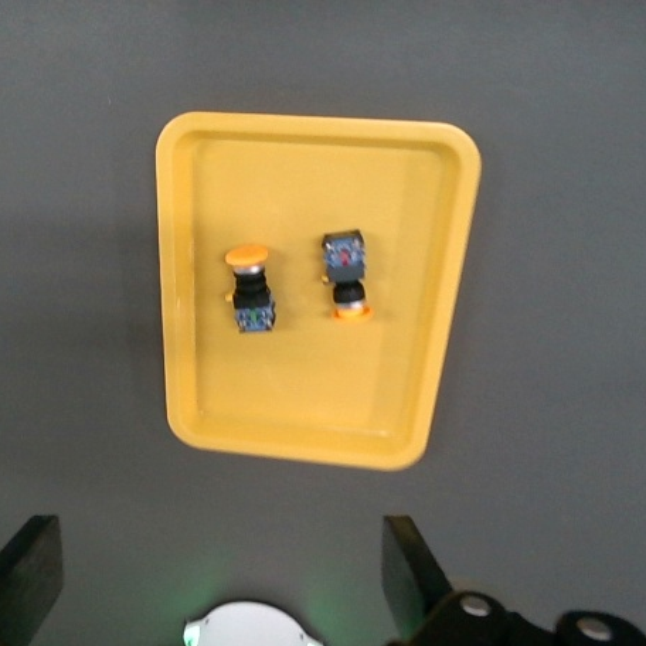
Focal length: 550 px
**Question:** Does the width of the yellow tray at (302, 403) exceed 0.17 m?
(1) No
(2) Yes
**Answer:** 2

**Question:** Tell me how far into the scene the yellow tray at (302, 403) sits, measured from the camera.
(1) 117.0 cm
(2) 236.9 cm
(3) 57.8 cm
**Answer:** 3

